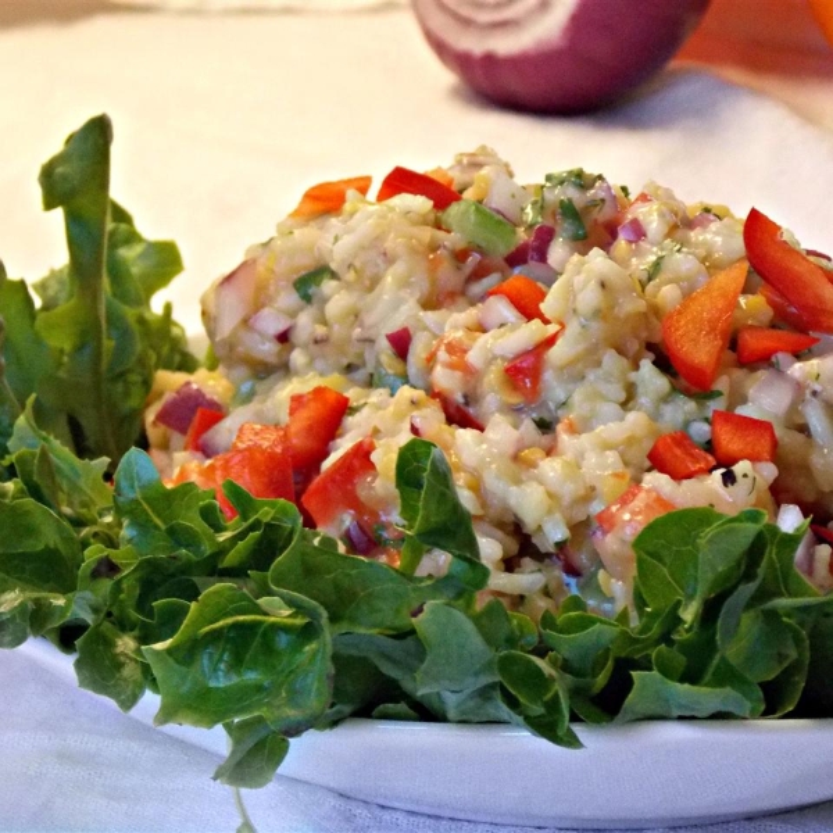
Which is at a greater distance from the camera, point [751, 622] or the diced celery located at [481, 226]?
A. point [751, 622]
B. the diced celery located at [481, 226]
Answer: B. the diced celery located at [481, 226]
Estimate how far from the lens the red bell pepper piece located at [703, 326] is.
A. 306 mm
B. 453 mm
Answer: A. 306 mm
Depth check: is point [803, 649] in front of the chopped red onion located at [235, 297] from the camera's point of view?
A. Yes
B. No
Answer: A. Yes
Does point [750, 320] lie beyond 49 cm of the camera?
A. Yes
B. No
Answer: B. No
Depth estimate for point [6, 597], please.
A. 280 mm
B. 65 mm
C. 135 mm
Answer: A. 280 mm
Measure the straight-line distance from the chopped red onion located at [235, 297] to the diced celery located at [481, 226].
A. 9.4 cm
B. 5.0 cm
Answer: B. 5.0 cm
